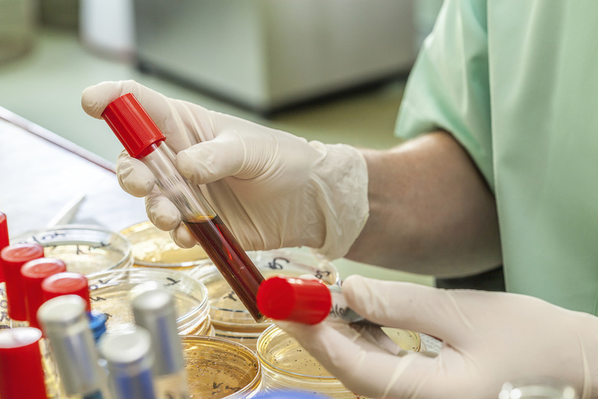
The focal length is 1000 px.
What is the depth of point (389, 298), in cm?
51.5
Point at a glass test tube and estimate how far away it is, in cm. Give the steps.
Position in the image: (185, 197)
Edges: (114, 100), (264, 318)
Size in pixels = √((264 - 114)² + (318 - 100)²) = 265 px
Real size ≈ 15.4 cm
Distance from the camera = focal length × real size / size in pixels = 1000 × 15.4 / 265 = 58.1 cm
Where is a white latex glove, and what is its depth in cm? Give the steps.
Position in the image: (247, 175)
Edges: (81, 103), (364, 221)
Size in pixels = √((364 - 81)² + (221 - 103)²) = 307 px
Real size ≈ 20.5 cm
Distance from the camera = focal length × real size / size in pixels = 1000 × 20.5 / 307 = 66.8 cm
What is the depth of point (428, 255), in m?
0.802
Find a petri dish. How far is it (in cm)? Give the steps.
Position in the image: (303, 365)
Edges: (261, 362), (418, 347)
Size in pixels = √((418 - 261)² + (362 - 347)²) = 158 px
Real size ≈ 8.7 cm
Distance from the camera = focal length × real size / size in pixels = 1000 × 8.7 / 158 = 55.1 cm
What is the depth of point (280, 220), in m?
0.683
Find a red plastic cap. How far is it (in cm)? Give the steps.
Position in the image: (294, 299)
Edges: (257, 295), (331, 304)
Size in pixels = √((331 - 257)² + (304 - 295)²) = 75 px
Real size ≈ 3.6 cm
Distance from the camera = focal length × real size / size in pixels = 1000 × 3.6 / 75 = 48.0 cm
